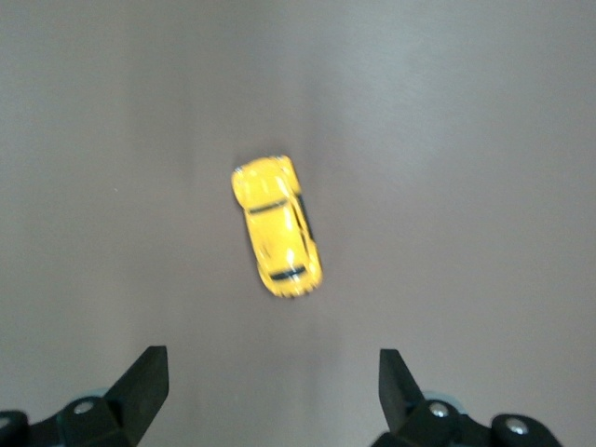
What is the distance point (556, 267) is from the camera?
0.894 feet

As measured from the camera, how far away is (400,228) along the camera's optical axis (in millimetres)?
277

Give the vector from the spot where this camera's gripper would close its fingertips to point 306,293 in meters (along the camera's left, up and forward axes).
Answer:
(-0.016, 0.006, 0.120)

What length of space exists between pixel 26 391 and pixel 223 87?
30.2cm

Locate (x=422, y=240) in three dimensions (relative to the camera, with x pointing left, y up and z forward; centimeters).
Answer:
(-9.4, -1.2, 27.7)

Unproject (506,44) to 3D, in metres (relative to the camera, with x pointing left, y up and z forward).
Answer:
(-0.152, 0.134, 0.264)

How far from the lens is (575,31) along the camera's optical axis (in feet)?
0.856

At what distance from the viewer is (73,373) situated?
298 millimetres

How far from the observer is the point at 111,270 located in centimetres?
29.1

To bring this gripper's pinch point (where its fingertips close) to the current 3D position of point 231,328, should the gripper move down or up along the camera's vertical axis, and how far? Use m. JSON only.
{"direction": "down", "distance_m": 0.023}

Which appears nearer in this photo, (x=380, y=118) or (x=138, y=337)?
(x=380, y=118)

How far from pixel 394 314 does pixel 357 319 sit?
0.096 feet

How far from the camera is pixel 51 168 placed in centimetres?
28.8

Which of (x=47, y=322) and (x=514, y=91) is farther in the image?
(x=47, y=322)

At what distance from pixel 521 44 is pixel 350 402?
0.303 meters

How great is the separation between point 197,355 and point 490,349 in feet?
0.762

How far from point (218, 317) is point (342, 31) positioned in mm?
241

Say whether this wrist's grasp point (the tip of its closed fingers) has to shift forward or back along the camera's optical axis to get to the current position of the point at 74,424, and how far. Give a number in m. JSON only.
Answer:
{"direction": "back", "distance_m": 0.066}

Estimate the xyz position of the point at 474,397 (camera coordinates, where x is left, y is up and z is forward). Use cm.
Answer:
(-13.7, -13.6, 28.2)

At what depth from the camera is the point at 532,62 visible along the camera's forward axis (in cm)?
26.4

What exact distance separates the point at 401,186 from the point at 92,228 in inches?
9.77

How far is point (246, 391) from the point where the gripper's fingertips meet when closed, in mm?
152

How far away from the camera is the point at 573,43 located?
0.857 ft

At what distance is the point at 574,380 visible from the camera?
27.7 cm

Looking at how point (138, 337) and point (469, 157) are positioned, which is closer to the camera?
point (469, 157)
